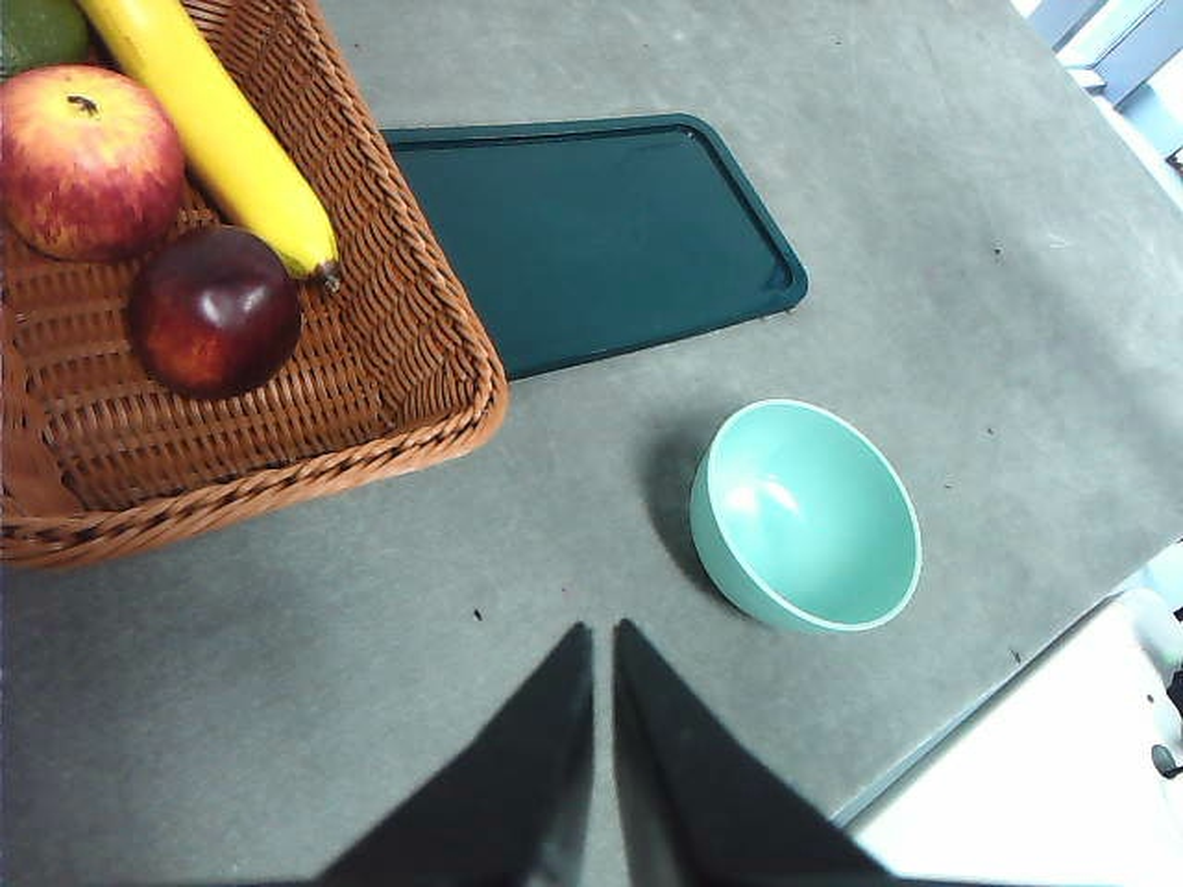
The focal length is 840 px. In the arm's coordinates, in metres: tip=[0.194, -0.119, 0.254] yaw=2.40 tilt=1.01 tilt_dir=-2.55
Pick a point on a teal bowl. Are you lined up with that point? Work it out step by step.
Teal bowl: at (808, 516)
Going straight down, the gripper lands at: (378, 874)
Offset right in the image ≈ 0.202 m
Offset up in the image ≈ 0.184 m
Image right, in the arm's axes = (cos(yaw), sin(yaw)) = (cos(2.40), sin(2.40)) = (-0.737, 0.675)
Image up, in the arm's axes = (-sin(yaw), cos(yaw)) = (-0.675, -0.737)
Move = offset right × image right + offset up × image up = 0.202 × (-0.737, 0.675) + 0.184 × (-0.675, -0.737) = (-0.273, 0.001) m
Goal = tip + move = (0.194, -0.119) + (-0.273, 0.001) = (-0.079, -0.118) m
Length of the move = √((-0.273)² + 0.001²) = 0.273 m
Lined up (within 0.02 m)? 0.273 ≥ 0.02, so no
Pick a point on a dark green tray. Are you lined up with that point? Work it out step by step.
Dark green tray: at (583, 230)
Going straight down, the gripper lands at: (378, 874)
Offset right in the image ≈ 0.064 m
Offset up in the image ≈ 0.346 m
Image right, in the arm's axes = (cos(yaw), sin(yaw)) = (cos(2.40), sin(2.40)) = (-0.737, 0.675)
Image up, in the arm's axes = (-sin(yaw), cos(yaw)) = (-0.675, -0.737)
Move = offset right × image right + offset up × image up = 0.064 × (-0.737, 0.675) + 0.346 × (-0.675, -0.737) = (-0.281, -0.212) m
Goal = tip + move = (0.194, -0.119) + (-0.281, -0.212) = (-0.087, -0.331) m
Length of the move = √((-0.281)² + (-0.212)²) = 0.352 m
Lined up (within 0.02 m)? 0.352 ≥ 0.02, so no
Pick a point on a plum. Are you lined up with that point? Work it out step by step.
Plum: at (213, 307)
Going straight down, the gripper lands at: (378, 874)
Offset right in the image ≈ -0.098 m
Offset up in the image ≈ 0.172 m
Image right, in the arm's axes = (cos(yaw), sin(yaw)) = (cos(2.40), sin(2.40)) = (-0.737, 0.675)
Image up, in the arm's axes = (-sin(yaw), cos(yaw)) = (-0.675, -0.737)
Move = offset right × image right + offset up × image up = -0.098 × (-0.737, 0.675) + 0.172 × (-0.675, -0.737) = (-0.044, -0.193) m
Goal = tip + move = (0.194, -0.119) + (-0.044, -0.193) = (0.150, -0.312) m
Length of the move = √((-0.044)² + (-0.193)²) = 0.198 m
Lined up (within 0.02 m)? 0.198 ≥ 0.02, so no
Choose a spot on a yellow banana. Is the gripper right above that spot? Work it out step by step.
Yellow banana: at (213, 130)
Going straight down, the gripper lands at: (378, 874)
Offset right in the image ≈ -0.123 m
Offset up in the image ≈ 0.274 m
Image right, in the arm's axes = (cos(yaw), sin(yaw)) = (cos(2.40), sin(2.40)) = (-0.737, 0.675)
Image up, in the arm's axes = (-sin(yaw), cos(yaw)) = (-0.675, -0.737)
Move = offset right × image right + offset up × image up = -0.123 × (-0.737, 0.675) + 0.274 × (-0.675, -0.737) = (-0.094, -0.285) m
Goal = tip + move = (0.194, -0.119) + (-0.094, -0.285) = (0.100, -0.404) m
Length of the move = √((-0.094)² + (-0.285)²) = 0.300 m
Lined up (within 0.02 m)? 0.300 ≥ 0.02, so no
